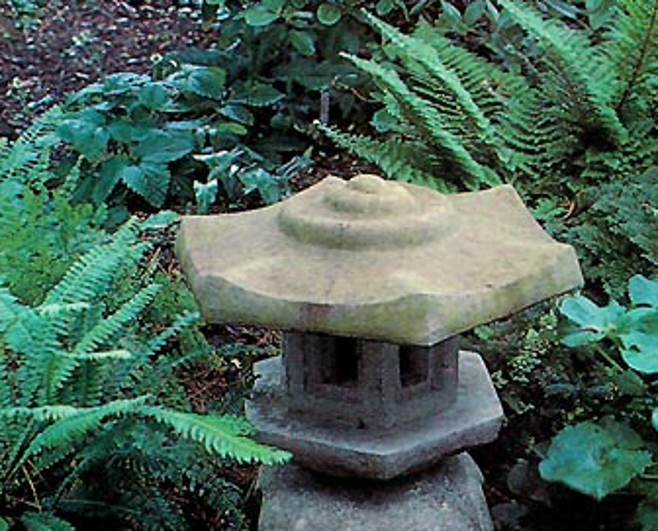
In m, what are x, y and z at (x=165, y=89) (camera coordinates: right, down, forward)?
(-0.54, -0.58, 3.99)

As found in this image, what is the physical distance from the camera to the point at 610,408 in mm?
2629

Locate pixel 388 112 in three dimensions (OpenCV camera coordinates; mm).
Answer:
(170, -434, 3424)

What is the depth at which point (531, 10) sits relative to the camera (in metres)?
3.50

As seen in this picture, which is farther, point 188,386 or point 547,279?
point 188,386

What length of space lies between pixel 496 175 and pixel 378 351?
1222 millimetres

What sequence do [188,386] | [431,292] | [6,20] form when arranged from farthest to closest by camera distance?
[6,20], [188,386], [431,292]

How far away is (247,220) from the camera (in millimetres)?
2404

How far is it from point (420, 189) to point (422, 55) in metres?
0.92

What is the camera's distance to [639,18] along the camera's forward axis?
10.7ft

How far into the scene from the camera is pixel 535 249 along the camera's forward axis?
2212mm

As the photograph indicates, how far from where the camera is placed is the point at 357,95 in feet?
13.2

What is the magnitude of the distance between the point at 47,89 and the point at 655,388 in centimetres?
320

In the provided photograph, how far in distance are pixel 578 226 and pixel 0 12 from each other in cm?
379

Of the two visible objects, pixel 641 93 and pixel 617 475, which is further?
pixel 641 93

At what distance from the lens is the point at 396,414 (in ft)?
7.54

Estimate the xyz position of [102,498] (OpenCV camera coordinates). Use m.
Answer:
(-0.45, 0.46, 2.38)

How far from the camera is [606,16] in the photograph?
366 cm

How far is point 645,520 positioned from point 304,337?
28.4 inches

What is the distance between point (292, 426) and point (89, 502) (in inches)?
16.5

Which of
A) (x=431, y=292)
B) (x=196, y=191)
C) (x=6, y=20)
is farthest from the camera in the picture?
(x=6, y=20)

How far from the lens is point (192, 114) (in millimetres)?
4241
